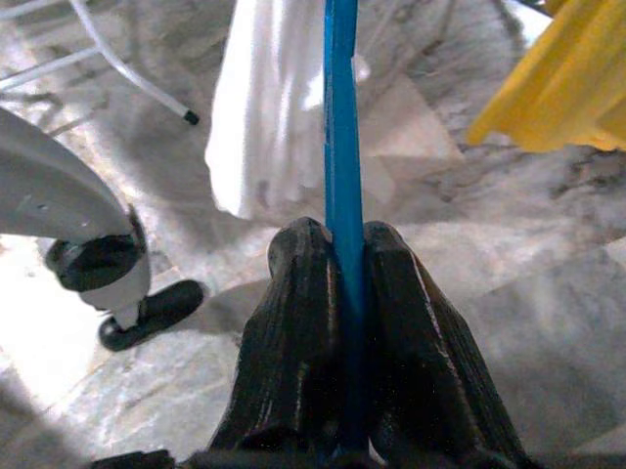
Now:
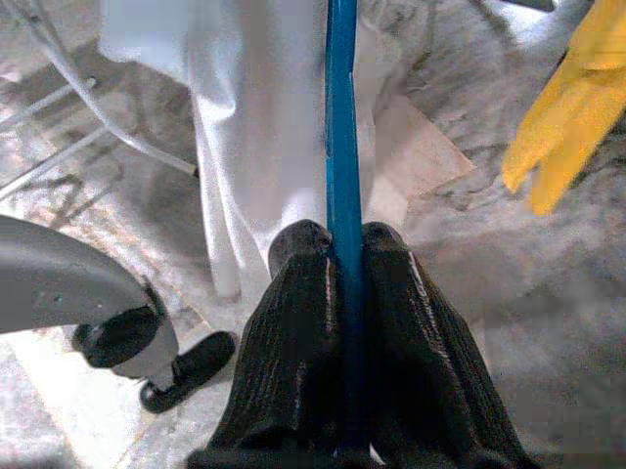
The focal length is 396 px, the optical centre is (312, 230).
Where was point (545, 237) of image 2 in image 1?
[518, 241]
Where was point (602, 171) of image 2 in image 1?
[581, 187]
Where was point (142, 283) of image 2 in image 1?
[127, 212]
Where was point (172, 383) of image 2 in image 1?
[135, 323]
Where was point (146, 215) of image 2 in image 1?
[127, 150]
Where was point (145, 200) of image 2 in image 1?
[128, 134]
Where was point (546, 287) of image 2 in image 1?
[512, 289]
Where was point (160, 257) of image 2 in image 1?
[138, 196]
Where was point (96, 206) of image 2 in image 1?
[74, 131]
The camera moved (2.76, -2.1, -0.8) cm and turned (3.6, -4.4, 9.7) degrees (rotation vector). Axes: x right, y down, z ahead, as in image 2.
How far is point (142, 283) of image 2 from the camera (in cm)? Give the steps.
Match in image 1: (127, 212)
Lens distortion: small
Corrected for the turn = (127, 212) rotated by (-3.6, 4.4, -9.7) degrees = (164, 265)
Parallax in x = 164 - 142 = 22 px
Pixels from centre = 164 - 312 = -148 px
Depth = (focal length * move right - pixels from centre * move ahead) / parallax = (396 * 2.76 - (-148) * (-0.8)) / 22 = (1092.96 - 118.4) / 22 = 974.56 / 22 = 44.3 cm
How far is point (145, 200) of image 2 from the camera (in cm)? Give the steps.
Match in image 1: (128, 134)
Lens distortion: small
Corrected for the turn = (128, 134) rotated by (-3.6, 4.4, -9.7) degrees = (155, 191)
Parallax in x = 155 - 145 = 10 px
Pixels from centre = 155 - 312 = -157 px
Depth = (focal length * move right - pixels from centre * move ahead) / parallax = (396 * 2.76 - (-157) * (-0.8)) / 10 = (1092.96 - 125.6) / 10 = 967.36 / 10 = 96.7 cm
